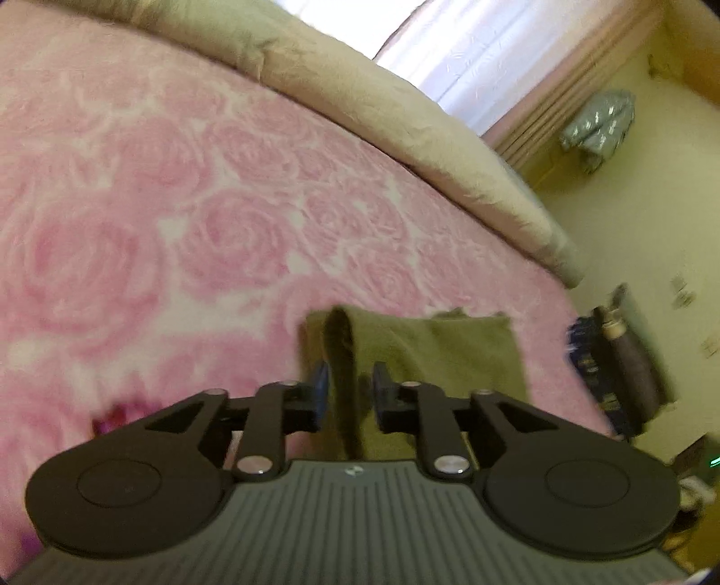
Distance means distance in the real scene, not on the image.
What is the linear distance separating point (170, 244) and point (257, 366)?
0.329 ft

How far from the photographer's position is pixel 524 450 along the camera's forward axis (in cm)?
6.1

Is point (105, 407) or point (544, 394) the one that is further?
point (544, 394)

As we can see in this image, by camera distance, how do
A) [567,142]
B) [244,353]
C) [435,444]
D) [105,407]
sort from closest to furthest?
[435,444]
[105,407]
[244,353]
[567,142]

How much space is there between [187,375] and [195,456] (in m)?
0.11

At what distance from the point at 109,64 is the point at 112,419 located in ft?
1.40

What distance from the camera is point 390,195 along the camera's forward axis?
0.49m

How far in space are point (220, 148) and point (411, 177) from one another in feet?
1.31

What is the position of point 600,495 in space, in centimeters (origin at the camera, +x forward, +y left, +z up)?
(4.3, -4.7, -3.7)

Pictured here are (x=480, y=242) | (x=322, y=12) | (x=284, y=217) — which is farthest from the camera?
(x=322, y=12)

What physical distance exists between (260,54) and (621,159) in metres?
2.01

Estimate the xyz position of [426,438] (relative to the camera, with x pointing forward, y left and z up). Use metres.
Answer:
(0.071, -0.017, -0.031)

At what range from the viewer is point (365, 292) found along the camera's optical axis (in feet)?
1.00

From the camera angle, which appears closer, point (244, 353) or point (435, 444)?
point (435, 444)

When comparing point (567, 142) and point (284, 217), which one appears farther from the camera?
point (567, 142)

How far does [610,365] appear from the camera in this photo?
0.56 meters

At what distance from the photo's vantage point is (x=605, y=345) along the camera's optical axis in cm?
56.8

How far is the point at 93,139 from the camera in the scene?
0.20 meters

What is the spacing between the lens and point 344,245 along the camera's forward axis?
0.34 meters

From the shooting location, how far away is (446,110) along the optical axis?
153.3cm

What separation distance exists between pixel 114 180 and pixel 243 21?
1.445 ft

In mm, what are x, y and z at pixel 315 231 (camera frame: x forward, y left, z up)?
(319, 35, 63)

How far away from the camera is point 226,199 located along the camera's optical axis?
0.869ft
